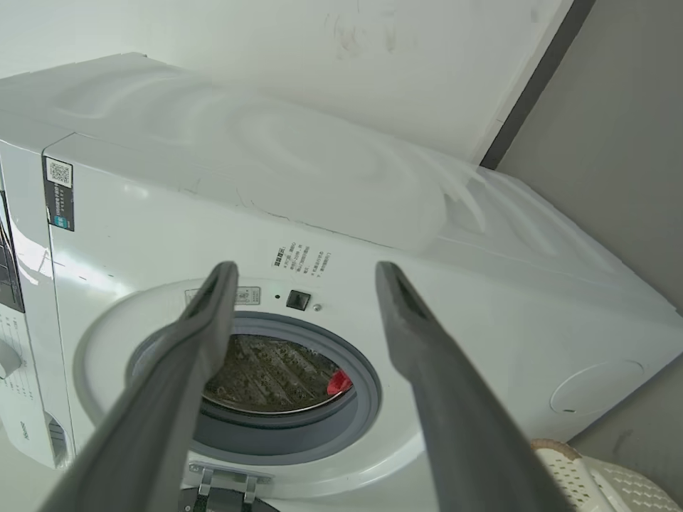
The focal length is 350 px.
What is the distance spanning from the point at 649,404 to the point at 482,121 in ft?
2.127

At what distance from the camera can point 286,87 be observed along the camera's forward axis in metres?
0.785

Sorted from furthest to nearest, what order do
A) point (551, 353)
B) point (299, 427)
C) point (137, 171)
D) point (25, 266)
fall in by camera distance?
point (299, 427)
point (551, 353)
point (25, 266)
point (137, 171)

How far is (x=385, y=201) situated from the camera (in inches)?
16.32

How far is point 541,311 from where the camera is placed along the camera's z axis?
379mm

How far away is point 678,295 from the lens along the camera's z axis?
0.484 m

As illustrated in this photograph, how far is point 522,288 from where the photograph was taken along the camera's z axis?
362 mm

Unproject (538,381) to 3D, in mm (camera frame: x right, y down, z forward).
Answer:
(236, 151, 445)

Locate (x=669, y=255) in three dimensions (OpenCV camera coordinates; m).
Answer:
(0.445, -0.001, 0.508)

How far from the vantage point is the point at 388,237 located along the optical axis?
335 mm

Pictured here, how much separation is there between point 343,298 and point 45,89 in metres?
0.386

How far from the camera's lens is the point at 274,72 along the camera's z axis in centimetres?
76.5

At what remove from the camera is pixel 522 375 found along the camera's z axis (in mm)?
435

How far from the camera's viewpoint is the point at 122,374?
16.55 inches

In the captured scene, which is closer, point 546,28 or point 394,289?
point 394,289

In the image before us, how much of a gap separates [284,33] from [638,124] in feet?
2.184

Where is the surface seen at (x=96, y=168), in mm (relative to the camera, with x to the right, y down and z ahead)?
(-195, -70, 255)

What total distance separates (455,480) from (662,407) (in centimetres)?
57.5

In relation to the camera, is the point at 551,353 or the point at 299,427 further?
the point at 299,427

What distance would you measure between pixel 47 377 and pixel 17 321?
98mm

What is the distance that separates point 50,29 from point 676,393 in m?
1.251

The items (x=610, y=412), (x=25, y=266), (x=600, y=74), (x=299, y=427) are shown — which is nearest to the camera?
(x=25, y=266)

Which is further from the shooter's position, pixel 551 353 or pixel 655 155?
pixel 655 155
